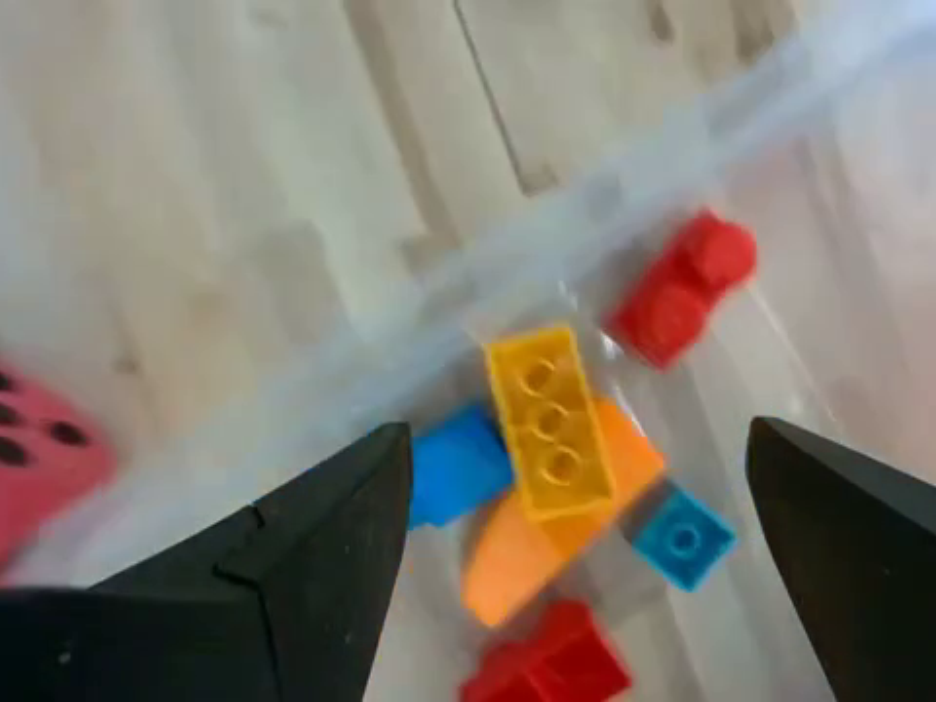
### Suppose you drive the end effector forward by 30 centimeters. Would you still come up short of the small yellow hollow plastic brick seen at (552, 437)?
no

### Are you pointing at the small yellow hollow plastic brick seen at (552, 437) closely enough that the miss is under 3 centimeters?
no

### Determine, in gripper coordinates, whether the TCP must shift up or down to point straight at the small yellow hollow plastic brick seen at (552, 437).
down

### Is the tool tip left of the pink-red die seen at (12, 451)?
no

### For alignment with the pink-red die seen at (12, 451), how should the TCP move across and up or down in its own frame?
left 18.6 centimeters, then down 5.1 centimeters

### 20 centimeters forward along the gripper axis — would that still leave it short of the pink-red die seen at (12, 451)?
no

